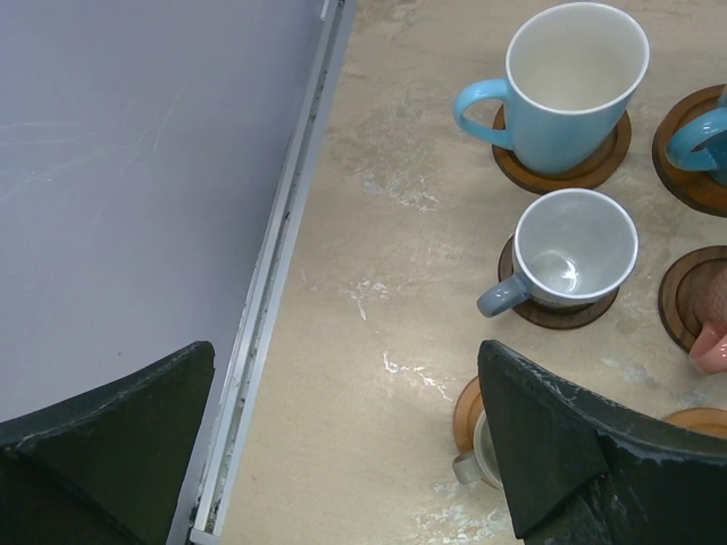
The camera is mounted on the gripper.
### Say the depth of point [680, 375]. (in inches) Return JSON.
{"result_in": 12.3}

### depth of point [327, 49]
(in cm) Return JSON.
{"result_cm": 47.8}

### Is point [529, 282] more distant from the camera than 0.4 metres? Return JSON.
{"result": false}

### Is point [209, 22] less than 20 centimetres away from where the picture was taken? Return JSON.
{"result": false}

